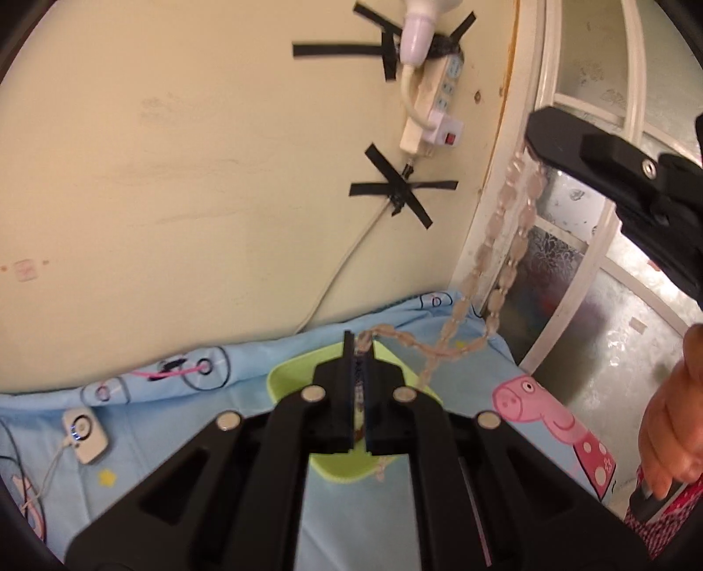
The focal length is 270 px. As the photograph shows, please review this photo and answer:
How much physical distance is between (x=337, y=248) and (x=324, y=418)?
0.306 m

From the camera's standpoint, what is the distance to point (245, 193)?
0.838 ft

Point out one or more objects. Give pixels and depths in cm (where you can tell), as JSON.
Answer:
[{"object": "blue cartoon-print sheet", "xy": [176, 421], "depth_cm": 24.9}, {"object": "pale pink bead necklace", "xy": [520, 247]}, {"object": "green tray", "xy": [285, 377], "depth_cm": 32.1}, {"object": "power strip", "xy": [431, 106], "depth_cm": 26.9}]

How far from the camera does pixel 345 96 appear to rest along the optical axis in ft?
0.833

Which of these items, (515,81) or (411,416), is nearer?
(411,416)

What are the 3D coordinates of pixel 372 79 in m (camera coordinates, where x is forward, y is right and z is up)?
(0.256, 0.021, 0.237)

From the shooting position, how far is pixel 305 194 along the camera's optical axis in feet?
0.976

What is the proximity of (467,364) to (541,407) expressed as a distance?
6.54 inches

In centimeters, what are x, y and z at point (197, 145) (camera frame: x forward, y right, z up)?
(19.9, -14.6, 12.4)

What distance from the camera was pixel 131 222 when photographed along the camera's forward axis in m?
0.191

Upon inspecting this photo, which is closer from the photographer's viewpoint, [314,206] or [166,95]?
[166,95]

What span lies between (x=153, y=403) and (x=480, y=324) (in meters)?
0.587

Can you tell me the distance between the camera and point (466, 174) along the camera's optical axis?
454 mm

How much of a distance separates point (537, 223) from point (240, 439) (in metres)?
0.613

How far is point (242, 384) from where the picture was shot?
0.326 m

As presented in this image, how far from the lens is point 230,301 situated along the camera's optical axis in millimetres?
309

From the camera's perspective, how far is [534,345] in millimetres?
476

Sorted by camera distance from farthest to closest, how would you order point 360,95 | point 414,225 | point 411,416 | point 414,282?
point 414,282, point 414,225, point 360,95, point 411,416
